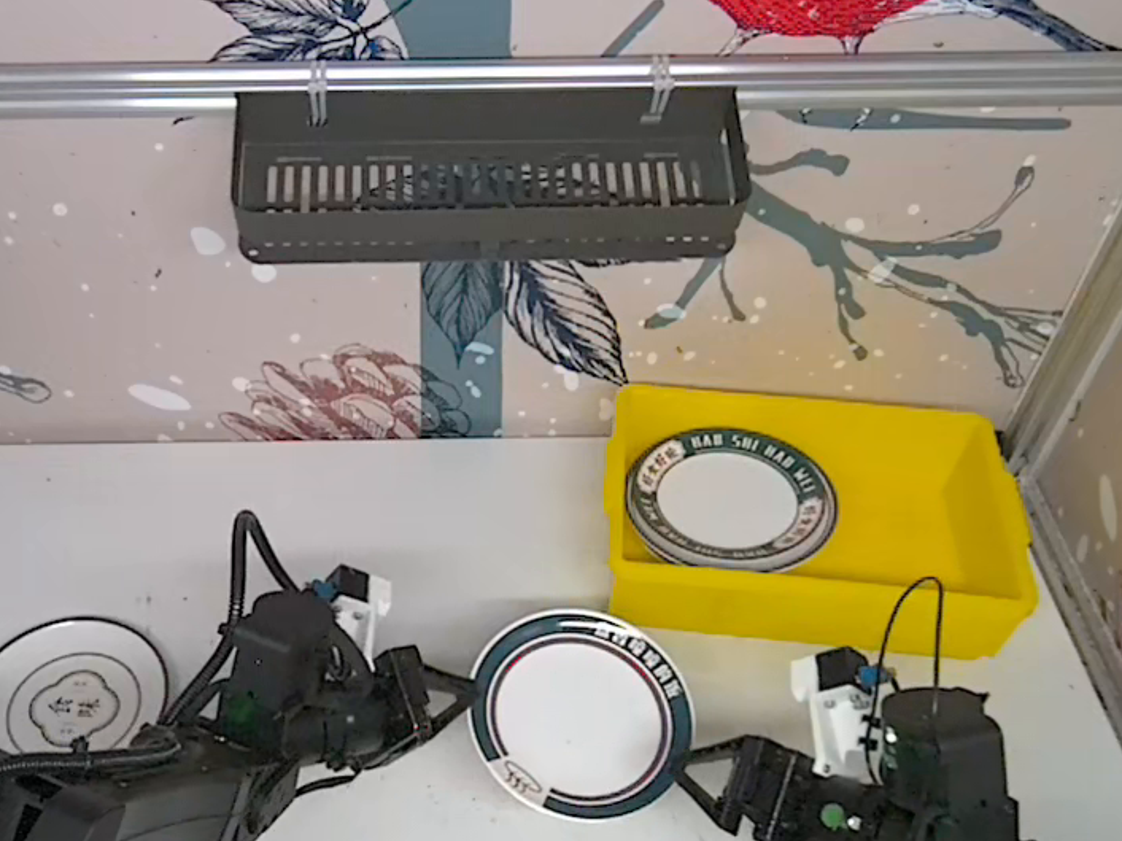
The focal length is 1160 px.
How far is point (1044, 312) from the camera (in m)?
1.17
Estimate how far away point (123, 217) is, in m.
1.09
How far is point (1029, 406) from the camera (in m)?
1.24
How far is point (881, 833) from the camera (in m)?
0.72
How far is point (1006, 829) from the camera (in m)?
0.67
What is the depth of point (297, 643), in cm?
75.4
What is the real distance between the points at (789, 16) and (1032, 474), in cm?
61.5
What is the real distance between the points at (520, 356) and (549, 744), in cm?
47.1
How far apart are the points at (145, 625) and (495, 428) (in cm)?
44.1
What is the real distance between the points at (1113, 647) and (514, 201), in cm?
73.0
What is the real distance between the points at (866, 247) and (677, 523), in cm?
32.8
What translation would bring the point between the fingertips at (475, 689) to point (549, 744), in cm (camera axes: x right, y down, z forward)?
5.8, 4.4, 0.0
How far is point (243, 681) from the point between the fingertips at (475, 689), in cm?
22.7
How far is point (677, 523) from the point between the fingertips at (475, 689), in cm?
31.2
